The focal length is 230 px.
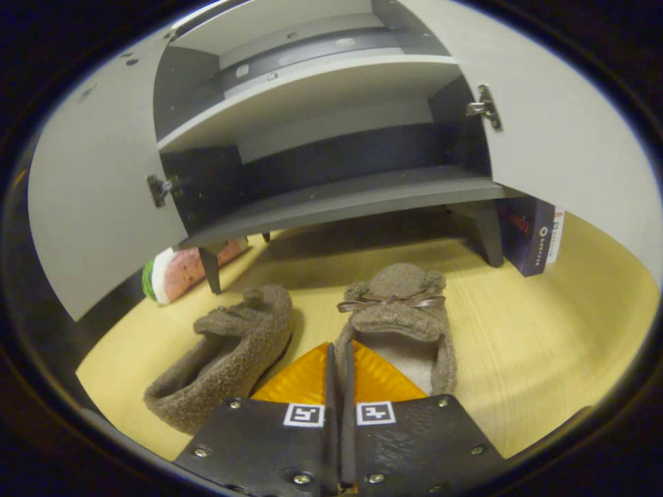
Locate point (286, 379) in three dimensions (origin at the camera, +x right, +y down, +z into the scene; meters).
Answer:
(-0.023, 0.075, 0.093)

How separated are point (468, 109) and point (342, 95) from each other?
0.20 metres

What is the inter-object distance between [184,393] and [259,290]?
5.14 inches

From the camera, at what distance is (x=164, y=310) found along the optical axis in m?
0.36

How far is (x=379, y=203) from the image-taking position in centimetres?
21.8

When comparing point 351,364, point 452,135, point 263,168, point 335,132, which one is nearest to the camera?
point 351,364

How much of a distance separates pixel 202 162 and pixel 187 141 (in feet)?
0.30

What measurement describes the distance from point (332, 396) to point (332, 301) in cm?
19.8

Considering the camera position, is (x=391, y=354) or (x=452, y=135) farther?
(x=452, y=135)

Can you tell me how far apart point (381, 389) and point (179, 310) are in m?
0.42

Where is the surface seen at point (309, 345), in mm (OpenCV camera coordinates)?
(-24, 117, 214)

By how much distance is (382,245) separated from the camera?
384mm

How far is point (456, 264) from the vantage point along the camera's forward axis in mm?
276

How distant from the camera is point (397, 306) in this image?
0.14m

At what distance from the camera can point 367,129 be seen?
0.41 meters

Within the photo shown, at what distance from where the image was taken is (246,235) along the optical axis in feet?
0.86

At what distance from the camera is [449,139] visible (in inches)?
13.15

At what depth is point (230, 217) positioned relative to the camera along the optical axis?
37.9 cm

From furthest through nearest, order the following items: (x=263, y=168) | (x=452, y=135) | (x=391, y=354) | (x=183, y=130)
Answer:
(x=263, y=168) > (x=452, y=135) > (x=183, y=130) > (x=391, y=354)

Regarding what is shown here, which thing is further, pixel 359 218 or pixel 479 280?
pixel 359 218

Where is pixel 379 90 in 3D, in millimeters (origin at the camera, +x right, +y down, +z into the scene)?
(77, -300, 275)

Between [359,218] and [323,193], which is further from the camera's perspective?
[359,218]

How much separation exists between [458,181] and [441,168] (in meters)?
0.15
